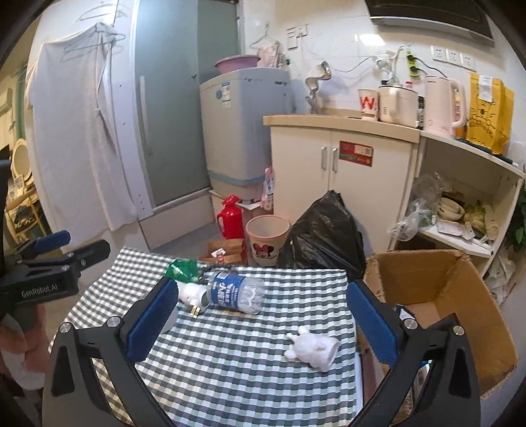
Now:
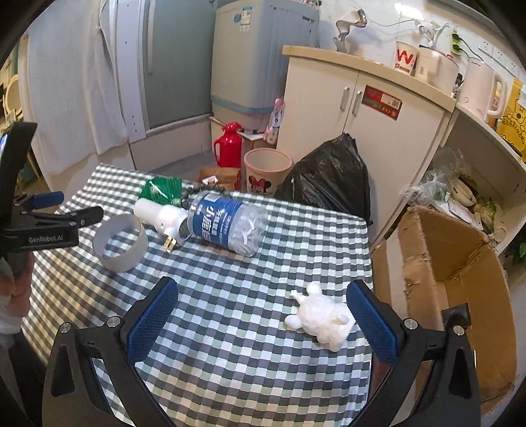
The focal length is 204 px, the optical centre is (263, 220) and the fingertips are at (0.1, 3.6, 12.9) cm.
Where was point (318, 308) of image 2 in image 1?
[306, 341]
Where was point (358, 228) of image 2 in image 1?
[339, 278]
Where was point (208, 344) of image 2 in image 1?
[231, 376]
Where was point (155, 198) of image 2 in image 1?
[177, 278]
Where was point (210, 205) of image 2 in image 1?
[222, 281]
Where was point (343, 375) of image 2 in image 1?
[335, 388]
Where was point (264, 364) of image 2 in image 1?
[273, 386]
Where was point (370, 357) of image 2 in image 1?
[354, 372]
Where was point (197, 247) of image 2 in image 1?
[216, 312]
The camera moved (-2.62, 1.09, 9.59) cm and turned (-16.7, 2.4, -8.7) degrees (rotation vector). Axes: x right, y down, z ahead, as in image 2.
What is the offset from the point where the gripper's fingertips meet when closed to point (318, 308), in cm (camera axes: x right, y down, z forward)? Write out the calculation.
Same point in image 1: (306, 341)
Lens distortion: significant, but it mostly cancels in the depth
With the camera's turn undone = (306, 341) rotated by (16.7, -2.4, 8.7) degrees = (280, 274)
Parallax in x = 280 - 318 = -38 px
Pixels from centre = 280 - 263 = 17 px
Depth = (focal length × move right - pixels from centre × move ahead) / parallax = (204 × (-2.62) - 17 × 9.59) / (-38) = (-534.48 - 163.03) / (-38) = -697.51 / (-38) = 18.4 cm
Right of the camera ≈ 5.5 cm
Down from the camera ≈ 8.6 cm
From the fingertips = (right, down, depth) - fingertips = (5.5, 8.6, 18.4) - (0.1, 3.6, 12.9) = (5.4, 5.0, 5.5) cm
Between the fingers? no
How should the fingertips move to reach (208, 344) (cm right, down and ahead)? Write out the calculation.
Same point in image 1: (231, 376)
Lens distortion: too large to triangulate
Estimated depth ≈ 17.2 cm
Right of the camera ≈ -5.5 cm
Down from the camera ≈ 12.4 cm
From the fingertips = (right, down, depth) - fingertips = (-5.5, 12.4, 17.2) - (0.1, 3.6, 12.9) = (-5.6, 8.8, 4.3) cm
Between the fingers? no
